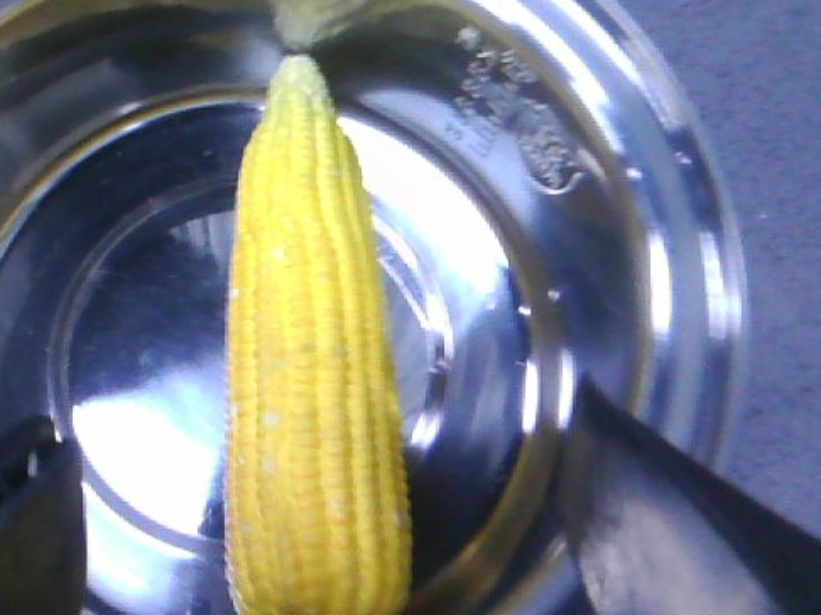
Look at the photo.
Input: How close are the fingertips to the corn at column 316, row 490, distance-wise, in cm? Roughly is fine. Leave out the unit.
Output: 10
